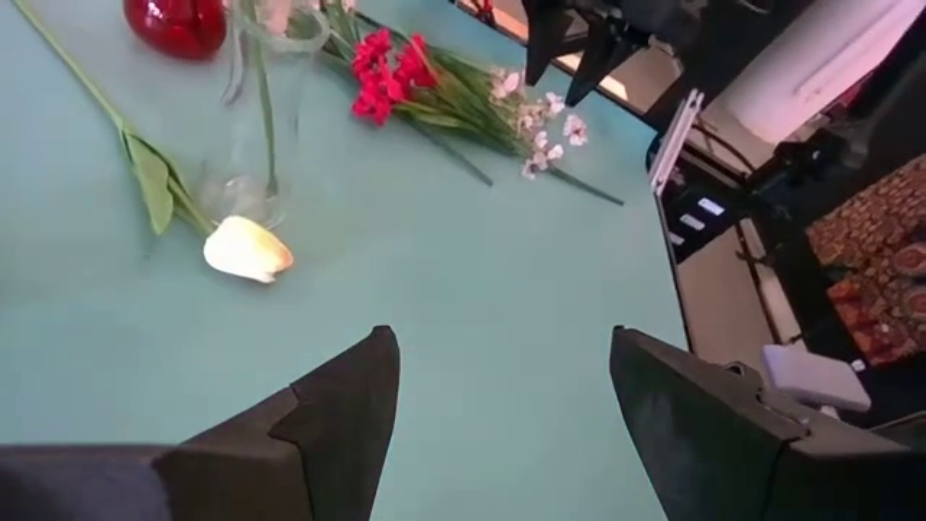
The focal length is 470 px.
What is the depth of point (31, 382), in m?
0.22
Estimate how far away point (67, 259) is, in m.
0.25
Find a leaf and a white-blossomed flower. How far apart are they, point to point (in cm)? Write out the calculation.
Leaf: pixel (149, 167), depth ≈ 28.8 cm
White-blossomed flower: pixel (246, 252), depth ≈ 27.6 cm
Difference in the image plane ≈ 8.5 cm
Depth difference = 28.8 − 27.6 = 1.2 cm
Total distance = √(difference in the image plane² + depth difference²) = √(8.5² + 1.2²) = 8.6 cm
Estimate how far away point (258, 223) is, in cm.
31.7
